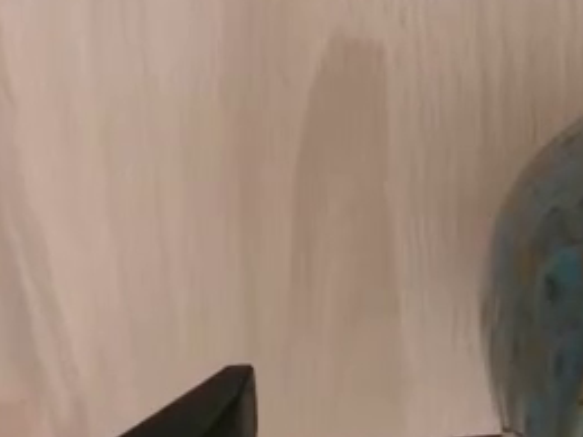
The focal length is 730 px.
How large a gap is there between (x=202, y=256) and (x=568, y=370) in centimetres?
13.2

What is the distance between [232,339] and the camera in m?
0.213

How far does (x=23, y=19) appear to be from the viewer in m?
0.194

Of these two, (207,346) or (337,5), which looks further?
(207,346)

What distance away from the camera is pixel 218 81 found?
19.3cm

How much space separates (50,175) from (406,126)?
97 millimetres

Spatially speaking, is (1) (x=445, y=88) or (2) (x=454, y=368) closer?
(1) (x=445, y=88)

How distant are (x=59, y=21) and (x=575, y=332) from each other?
154mm

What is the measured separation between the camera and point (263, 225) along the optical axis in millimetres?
203

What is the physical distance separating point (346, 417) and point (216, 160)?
0.087 m

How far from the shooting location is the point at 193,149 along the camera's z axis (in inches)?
7.81

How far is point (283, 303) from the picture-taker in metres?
0.209

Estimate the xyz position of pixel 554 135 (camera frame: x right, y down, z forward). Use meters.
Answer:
(0.071, -0.022, 0.190)

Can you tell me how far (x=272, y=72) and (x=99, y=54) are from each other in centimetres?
4.4

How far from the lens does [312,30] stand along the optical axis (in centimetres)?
18.8

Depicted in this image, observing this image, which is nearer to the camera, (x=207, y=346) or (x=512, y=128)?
(x=512, y=128)

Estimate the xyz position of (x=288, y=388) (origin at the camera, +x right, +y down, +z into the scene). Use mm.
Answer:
(-1, 51, 216)

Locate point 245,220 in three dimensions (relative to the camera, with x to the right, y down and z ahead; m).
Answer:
(-0.012, 0.001, 0.203)

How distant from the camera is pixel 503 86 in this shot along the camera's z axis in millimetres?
188

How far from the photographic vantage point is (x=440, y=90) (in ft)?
0.620

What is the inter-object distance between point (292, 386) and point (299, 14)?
10.6 centimetres
